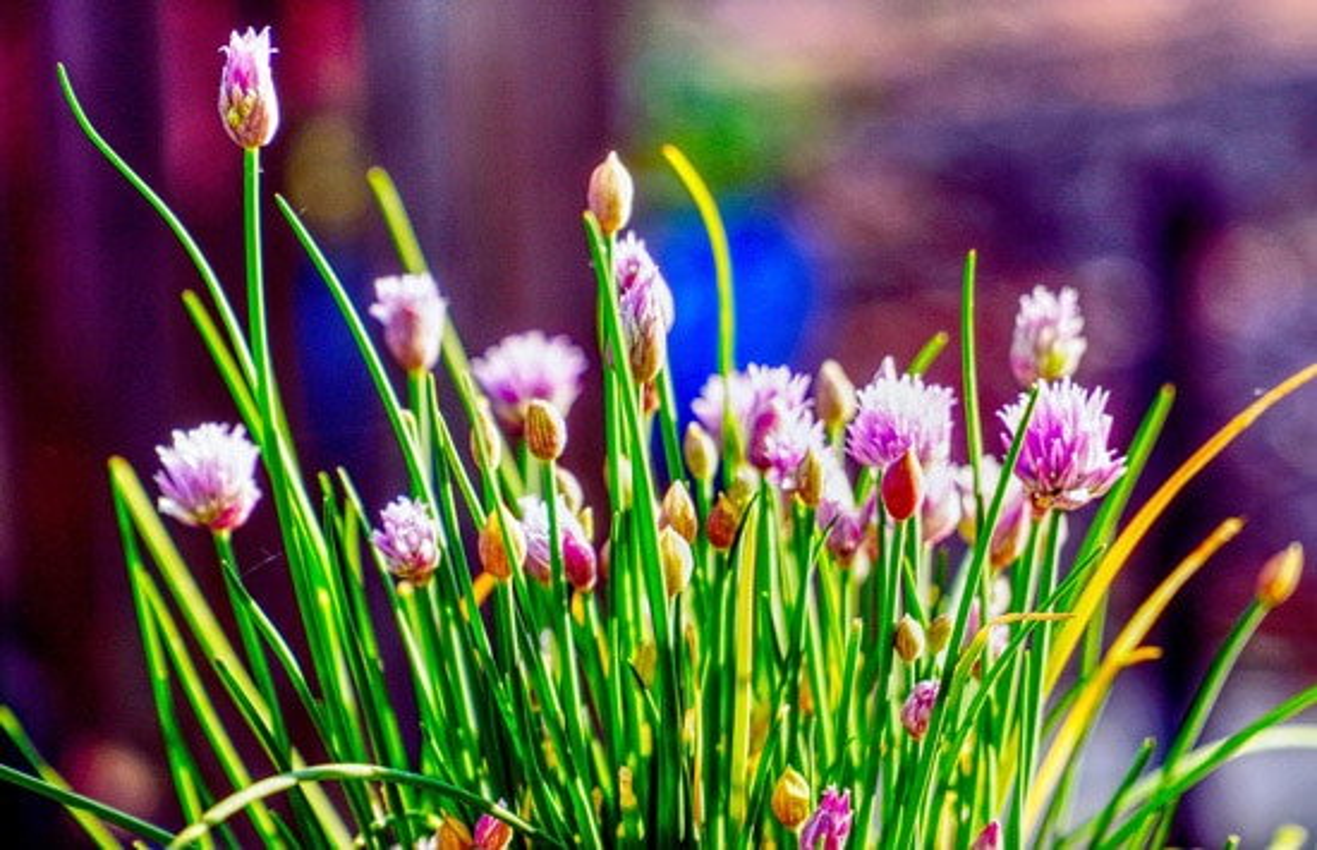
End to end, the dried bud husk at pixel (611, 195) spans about 17 mm.
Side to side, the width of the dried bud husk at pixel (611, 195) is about 9 mm.
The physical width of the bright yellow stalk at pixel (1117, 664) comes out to 5 mm.
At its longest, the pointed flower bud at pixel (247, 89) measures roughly 23 mm.
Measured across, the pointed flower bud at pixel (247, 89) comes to 10 mm.
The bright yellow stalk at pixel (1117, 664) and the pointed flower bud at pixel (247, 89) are 230 mm apart.
